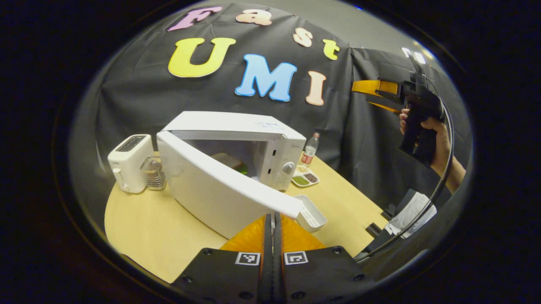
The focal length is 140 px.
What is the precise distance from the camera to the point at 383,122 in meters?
0.78

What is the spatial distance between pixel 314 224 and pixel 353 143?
878mm

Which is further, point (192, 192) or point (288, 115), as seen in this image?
point (288, 115)

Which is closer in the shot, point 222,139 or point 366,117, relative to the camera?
point 222,139

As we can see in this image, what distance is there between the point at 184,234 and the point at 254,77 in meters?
0.89

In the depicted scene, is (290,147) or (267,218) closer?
(267,218)

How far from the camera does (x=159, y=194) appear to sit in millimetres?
352

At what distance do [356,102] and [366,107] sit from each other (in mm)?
98

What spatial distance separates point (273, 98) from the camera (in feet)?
2.61

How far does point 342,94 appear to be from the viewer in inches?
37.34

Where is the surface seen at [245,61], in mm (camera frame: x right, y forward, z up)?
(-144, 591, 612)

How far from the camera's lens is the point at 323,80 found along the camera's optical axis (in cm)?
85.5

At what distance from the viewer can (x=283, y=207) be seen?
0.477 feet

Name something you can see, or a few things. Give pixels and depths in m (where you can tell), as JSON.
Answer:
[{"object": "white microwave", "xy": [253, 139], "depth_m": 0.407}, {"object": "wooden table", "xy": [148, 223]}, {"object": "white rectangular container", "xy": [310, 215], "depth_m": 0.431}, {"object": "glass jar", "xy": [154, 174]}, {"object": "white toaster", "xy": [129, 169]}, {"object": "bottle", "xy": [310, 148], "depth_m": 0.748}]

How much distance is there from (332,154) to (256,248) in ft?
4.02

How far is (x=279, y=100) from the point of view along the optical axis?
81.7cm

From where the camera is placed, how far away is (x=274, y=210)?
0.14 meters

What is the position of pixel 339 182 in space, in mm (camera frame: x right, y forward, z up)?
(413, 726, -193)
